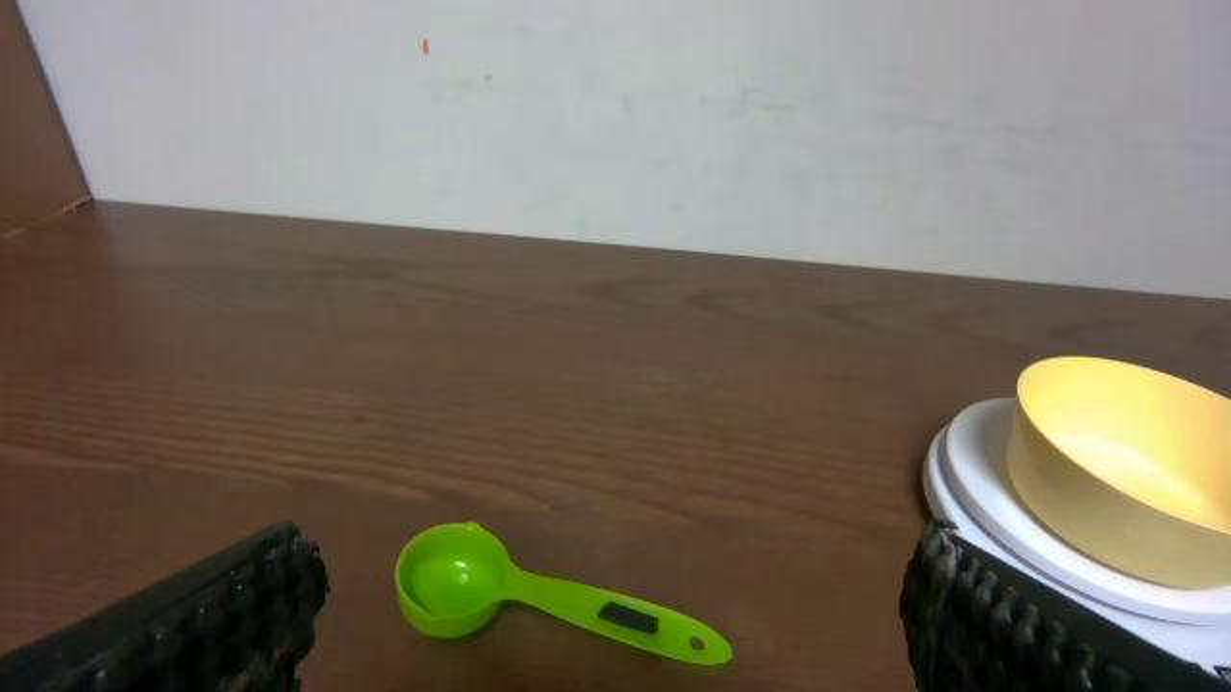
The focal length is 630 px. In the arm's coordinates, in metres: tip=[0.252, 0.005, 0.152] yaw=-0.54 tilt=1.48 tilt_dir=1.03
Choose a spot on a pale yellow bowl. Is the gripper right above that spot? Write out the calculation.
Pale yellow bowl: pixel (1128, 468)
Going straight down, the gripper lands: below the picture
Error right in the picture: about 0.265 m
Error up in the picture: about 0.174 m
Picture right, in the arm's axes = (cos(yaw), sin(yaw)) = (cos(-0.54), sin(-0.54)) = (0.858, -0.514)
Picture up, in the arm's axes = (-sin(yaw), cos(yaw)) = (0.514, 0.858)
Move = error right * picture right + error up * picture up = 0.265 * (0.858, -0.514) + 0.174 * (0.514, 0.858) = (0.317, 0.013) m
Goal = tip + move = (0.252, 0.005) + (0.317, 0.013) = (0.569, 0.018) m
Length of the move = sqrt(0.317^2 + 0.013^2) = 0.317 m
Lined up (within 0.02 m)? 0.317 >= 0.02, so no
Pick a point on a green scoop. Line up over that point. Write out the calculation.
Green scoop: pixel (549, 594)
Going straight down, the gripper lands: below the picture
Error right in the picture: about -0.020 m
Error up in the picture: about 0.105 m
Picture right, in the arm's axes = (cos(yaw), sin(yaw)) = (cos(-0.54), sin(-0.54)) = (0.858, -0.514)
Picture up, in the arm's axes = (-sin(yaw), cos(yaw)) = (0.514, 0.858)
Move = error right * picture right + error up * picture up = -0.020 * (0.858, -0.514) + 0.105 * (0.514, 0.858) = (0.037, 0.100) m
Goal = tip + move = (0.252, 0.005) + (0.037, 0.100) = (0.289, 0.105) m
Length of the move = sqrt(0.037^2 + 0.100^2) = 0.107 m
Lined up before the move (within 0.02 m)? 0.107 >= 0.02, so no
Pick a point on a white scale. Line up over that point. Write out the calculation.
White scale: pixel (981, 504)
Going straight down, the gripper lands: below the picture
Error right in the picture: about 0.180 m
Error up in the picture: about 0.150 m
Picture right, in the arm's axes = (cos(yaw), sin(yaw)) = (cos(-0.54), sin(-0.54)) = (0.858, -0.514)
Picture up, in the arm's axes = (-sin(yaw), cos(yaw)) = (0.514, 0.858)
Move = error right * picture right + error up * picture up = 0.180 * (0.858, -0.514) + 0.150 * (0.514, 0.858) = (0.232, 0.036) m
Goal = tip + move = (0.252, 0.005) + (0.232, 0.036) = (0.484, 0.041) m
Length of the move = sqrt(0.232^2 + 0.036^2) = 0.235 m
Lined up before the move (within 0.02 m)? 0.235 >= 0.02, so no
